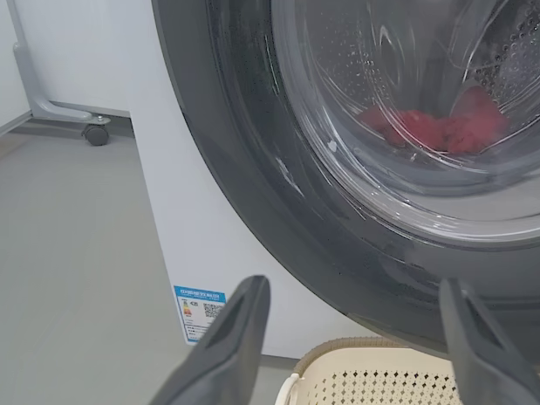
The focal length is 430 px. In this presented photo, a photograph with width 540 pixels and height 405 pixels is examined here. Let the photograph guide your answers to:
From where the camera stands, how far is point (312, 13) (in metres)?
0.353

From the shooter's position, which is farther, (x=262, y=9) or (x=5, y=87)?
(x=5, y=87)

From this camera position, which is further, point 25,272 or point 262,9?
point 25,272

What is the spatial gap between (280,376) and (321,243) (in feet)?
0.857

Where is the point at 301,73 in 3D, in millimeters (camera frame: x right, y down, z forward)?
(28, -111, 375)

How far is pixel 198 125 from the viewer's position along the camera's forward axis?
359mm

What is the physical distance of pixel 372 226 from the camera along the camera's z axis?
0.379 meters

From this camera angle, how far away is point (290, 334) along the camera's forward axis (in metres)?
0.535

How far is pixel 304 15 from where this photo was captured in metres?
0.352

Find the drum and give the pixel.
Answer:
(536,34)

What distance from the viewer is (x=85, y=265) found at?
2.486 ft

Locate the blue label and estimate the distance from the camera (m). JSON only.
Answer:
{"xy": [199, 311], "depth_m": 0.553}

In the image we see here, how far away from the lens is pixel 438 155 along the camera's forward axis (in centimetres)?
38.6

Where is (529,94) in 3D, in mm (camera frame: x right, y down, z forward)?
(233, -99, 352)

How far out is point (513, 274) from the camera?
33.5 cm

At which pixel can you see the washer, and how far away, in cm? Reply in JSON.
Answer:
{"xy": [196, 244], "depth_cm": 48.7}

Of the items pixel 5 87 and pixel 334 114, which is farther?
pixel 5 87

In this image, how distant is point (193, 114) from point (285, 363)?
367 mm

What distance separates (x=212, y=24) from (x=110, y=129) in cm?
82.7

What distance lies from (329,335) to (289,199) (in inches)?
8.64
